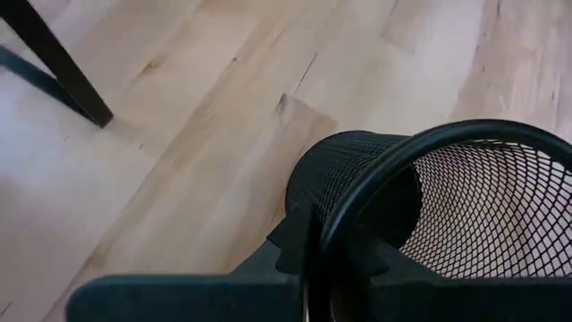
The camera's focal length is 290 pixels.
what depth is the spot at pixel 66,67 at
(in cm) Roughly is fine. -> 13 centimetres
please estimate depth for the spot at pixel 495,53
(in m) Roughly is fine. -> 0.29 metres
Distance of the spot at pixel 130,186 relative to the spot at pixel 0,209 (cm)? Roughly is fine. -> 6 centimetres
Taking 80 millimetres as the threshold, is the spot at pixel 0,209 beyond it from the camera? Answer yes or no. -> yes
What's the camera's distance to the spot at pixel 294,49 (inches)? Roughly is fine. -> 9 inches
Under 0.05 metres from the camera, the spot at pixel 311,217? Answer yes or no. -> no
